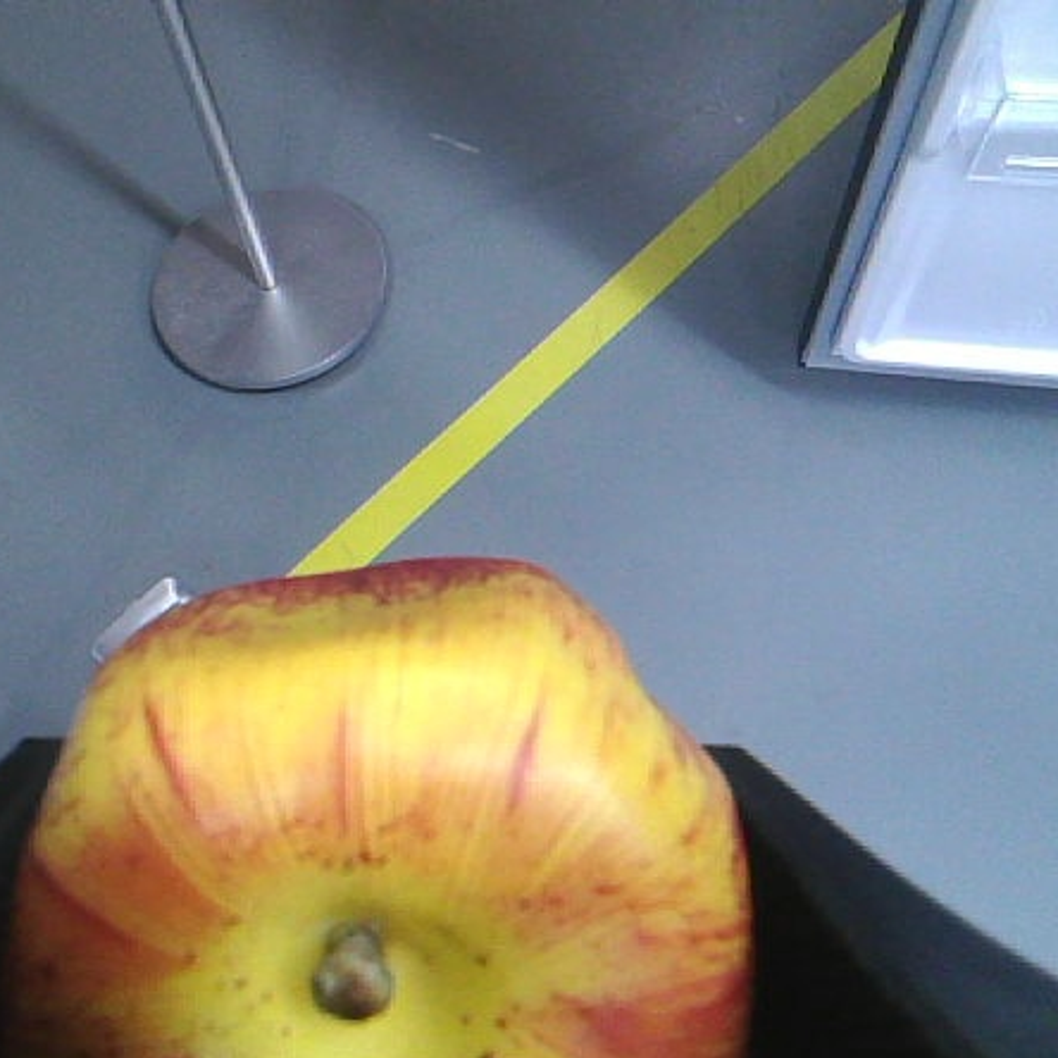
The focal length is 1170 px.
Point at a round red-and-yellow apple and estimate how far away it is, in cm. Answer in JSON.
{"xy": [382, 870], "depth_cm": 9.1}
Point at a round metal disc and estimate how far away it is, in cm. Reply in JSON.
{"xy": [239, 334], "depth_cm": 135.1}
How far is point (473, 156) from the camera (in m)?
1.465
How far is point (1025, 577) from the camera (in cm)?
114.1
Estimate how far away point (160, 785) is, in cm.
9.2
